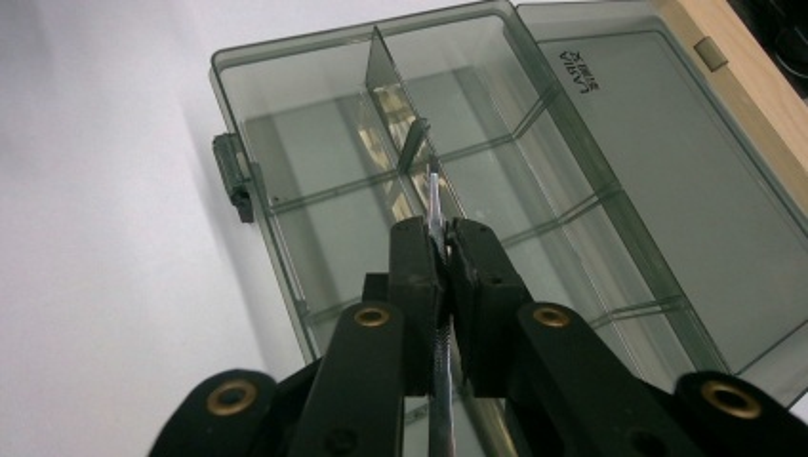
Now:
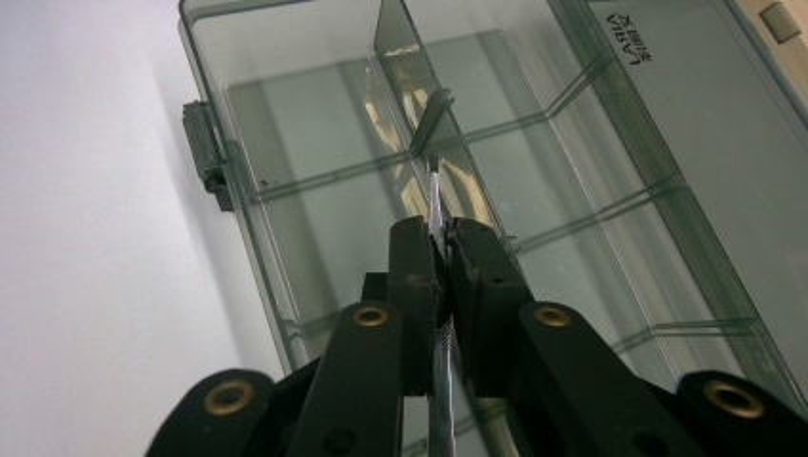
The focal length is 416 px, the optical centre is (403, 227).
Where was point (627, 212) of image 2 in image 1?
[583, 215]
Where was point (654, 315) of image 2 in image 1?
[610, 302]
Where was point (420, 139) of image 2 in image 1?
[405, 160]
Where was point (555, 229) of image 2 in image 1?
[524, 231]
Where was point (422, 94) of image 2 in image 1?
[405, 122]
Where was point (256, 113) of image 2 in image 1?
[268, 141]
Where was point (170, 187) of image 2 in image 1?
[198, 204]
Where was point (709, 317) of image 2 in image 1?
[653, 298]
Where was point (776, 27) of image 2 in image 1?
[708, 58]
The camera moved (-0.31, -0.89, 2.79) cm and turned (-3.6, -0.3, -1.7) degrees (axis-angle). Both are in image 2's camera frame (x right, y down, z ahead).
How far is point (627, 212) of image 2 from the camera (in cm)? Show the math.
In image 1: (583, 215)
Lens distortion: small
With the camera's turn undone = (583, 215) rotated by (3.6, 0.3, 1.7) degrees = (587, 194)
Parallax in x = 587 - 627 = -40 px
Pixels from centre = 587 - 403 = 184 px
Depth = (focal length * move right - pixels from centre * move ahead) / parallax = (416 * (-0.31) - 184 * 2.79) / (-40) = (-128.96 - 513.36) / (-40) = -642.32 / (-40) = 16.1 cm
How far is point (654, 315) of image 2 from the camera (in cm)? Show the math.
In image 1: (610, 302)
Lens distortion: small
With the camera's turn undone = (610, 302) rotated by (3.6, 0.3, 1.7) degrees = (609, 282)
Parallax in x = 609 - 654 = -45 px
Pixels from centre = 609 - 403 = 206 px
Depth = (focal length * move right - pixels from centre * move ahead) / parallax = (416 * (-0.31) - 206 * 2.79) / (-45) = (-128.96 - 574.74) / (-45) = -703.7 / (-45) = 15.6 cm
